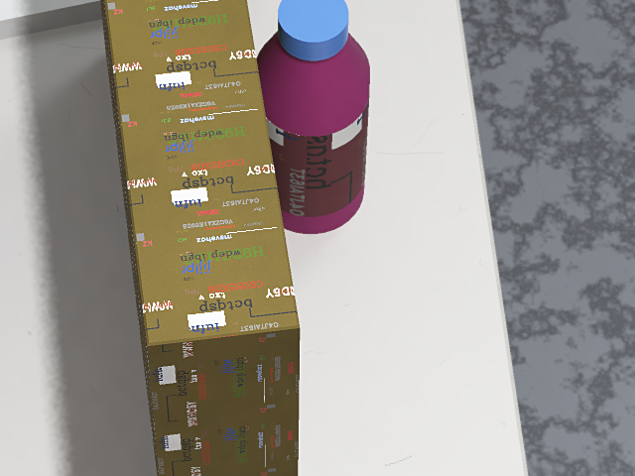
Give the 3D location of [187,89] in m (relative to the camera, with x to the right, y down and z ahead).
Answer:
(-0.050, -0.057, 0.930)

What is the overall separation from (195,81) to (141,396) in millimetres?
196

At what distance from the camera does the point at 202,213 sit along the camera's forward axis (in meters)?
0.900

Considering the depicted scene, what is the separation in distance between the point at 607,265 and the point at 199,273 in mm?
1200

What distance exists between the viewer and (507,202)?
208.3 cm

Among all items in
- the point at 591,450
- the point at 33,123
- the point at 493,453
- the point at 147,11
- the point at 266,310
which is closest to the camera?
the point at 266,310

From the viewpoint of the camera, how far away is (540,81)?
2.152 metres

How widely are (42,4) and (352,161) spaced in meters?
0.189

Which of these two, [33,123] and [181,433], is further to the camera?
[33,123]

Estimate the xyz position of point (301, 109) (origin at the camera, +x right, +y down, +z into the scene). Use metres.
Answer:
(-0.007, -0.055, 1.040)

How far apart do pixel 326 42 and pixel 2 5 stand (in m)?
0.222

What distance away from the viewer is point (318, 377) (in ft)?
3.548

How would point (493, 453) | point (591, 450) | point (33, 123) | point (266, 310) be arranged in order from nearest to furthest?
point (266, 310) → point (493, 453) → point (33, 123) → point (591, 450)

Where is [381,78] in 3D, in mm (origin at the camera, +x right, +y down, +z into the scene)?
(31, -77, 1169)

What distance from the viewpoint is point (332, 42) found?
3.337ft

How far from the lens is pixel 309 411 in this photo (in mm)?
1072

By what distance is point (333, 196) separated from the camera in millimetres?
1098

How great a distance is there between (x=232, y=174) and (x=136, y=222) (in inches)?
1.63

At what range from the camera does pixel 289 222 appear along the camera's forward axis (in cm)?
111.6

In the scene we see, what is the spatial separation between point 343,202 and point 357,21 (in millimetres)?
120

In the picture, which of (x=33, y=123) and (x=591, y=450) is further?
(x=591, y=450)

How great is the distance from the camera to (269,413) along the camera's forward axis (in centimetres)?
92.7
